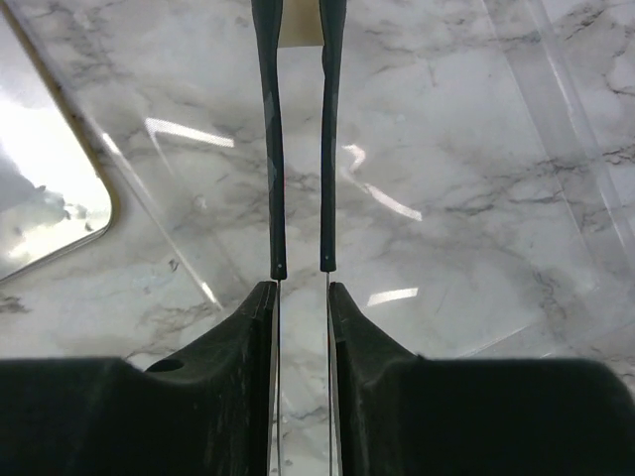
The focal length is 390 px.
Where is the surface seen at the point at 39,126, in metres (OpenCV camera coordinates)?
(-0.167, -0.068, 0.228)

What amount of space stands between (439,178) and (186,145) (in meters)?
0.156

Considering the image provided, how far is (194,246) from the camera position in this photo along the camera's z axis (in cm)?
24.7

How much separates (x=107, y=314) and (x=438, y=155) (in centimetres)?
23.7

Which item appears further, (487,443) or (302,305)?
(302,305)

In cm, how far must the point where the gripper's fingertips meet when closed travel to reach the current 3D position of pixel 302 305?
11.1

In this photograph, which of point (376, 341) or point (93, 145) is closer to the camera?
point (376, 341)

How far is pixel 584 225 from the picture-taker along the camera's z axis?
0.249 metres

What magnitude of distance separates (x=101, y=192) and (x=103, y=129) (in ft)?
0.125

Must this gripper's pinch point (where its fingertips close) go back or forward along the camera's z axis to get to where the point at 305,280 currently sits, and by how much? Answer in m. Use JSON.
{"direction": "forward", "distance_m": 0.104}

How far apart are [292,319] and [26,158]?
0.627 ft

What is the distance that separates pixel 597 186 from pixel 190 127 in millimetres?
257

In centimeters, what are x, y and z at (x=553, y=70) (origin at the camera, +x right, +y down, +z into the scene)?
(13.8, -10.1, 22.9)

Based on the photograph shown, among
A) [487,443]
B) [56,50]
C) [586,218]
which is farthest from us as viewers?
[586,218]

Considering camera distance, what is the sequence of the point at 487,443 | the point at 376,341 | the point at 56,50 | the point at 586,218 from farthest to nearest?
the point at 586,218, the point at 56,50, the point at 376,341, the point at 487,443

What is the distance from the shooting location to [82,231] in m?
0.241

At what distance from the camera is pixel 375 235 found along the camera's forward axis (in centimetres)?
24.8

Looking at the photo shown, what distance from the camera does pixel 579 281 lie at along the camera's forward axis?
0.843ft

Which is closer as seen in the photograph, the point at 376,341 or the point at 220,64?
the point at 376,341

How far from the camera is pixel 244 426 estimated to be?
0.086m

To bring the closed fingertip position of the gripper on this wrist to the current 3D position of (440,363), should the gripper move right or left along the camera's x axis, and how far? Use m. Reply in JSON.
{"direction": "right", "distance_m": 0.016}

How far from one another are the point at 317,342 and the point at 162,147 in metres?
0.159

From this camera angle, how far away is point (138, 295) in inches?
9.99

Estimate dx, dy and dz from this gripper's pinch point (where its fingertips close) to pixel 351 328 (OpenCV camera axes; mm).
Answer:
(14, 2, -53)

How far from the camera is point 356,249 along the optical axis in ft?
0.819

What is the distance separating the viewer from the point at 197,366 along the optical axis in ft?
0.236

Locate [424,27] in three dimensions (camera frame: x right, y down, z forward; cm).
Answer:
(6.0, -12.3, 22.3)
